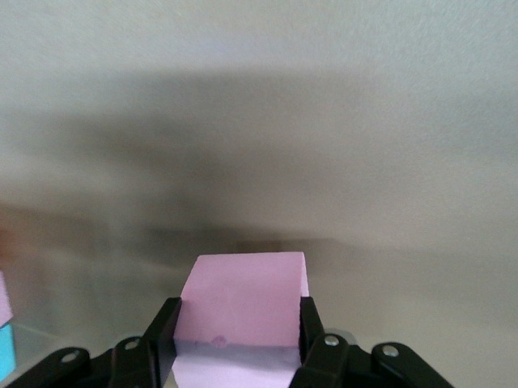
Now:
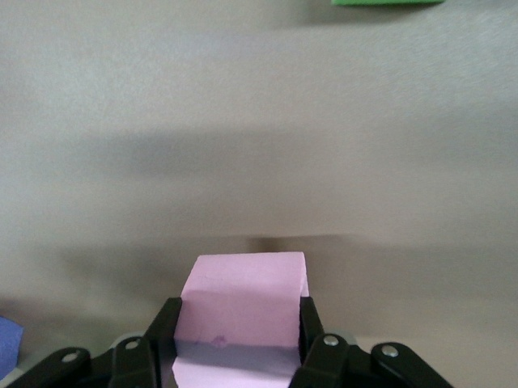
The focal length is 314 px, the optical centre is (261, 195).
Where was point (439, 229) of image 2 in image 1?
[69, 79]
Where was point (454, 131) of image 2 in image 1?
out of view
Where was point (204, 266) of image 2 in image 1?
moved
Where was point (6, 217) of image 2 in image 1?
out of view
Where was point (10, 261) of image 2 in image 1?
out of view
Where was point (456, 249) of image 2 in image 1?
[89, 104]
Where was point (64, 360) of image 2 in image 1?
on the gripper
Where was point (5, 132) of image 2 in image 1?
out of view
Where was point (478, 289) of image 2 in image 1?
[120, 151]
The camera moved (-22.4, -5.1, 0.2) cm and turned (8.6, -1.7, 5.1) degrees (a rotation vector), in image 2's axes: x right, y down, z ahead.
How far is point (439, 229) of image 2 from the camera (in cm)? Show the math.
In image 1: (69, 79)
Lens distortion: small
Corrected for the turn = (69, 79) rotated by (-8.6, 1.7, -5.1) degrees = (82, 147)
Disparity in x = 82 − 439 = -357 px
Pixels from centre = 82 − 261 = -179 px
Depth = (focal length × move right − pixels from centre × move ahead) / disparity = (314 × (-22.4) − (-179) × 0.2) / (-357) = (-7033.6 − (-35.8)) / (-357) = -6997.8 / (-357) = 19.6 cm
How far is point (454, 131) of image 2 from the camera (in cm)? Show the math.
In image 1: out of view, so can't triangulate
Estimated depth ≈ 17.6 cm
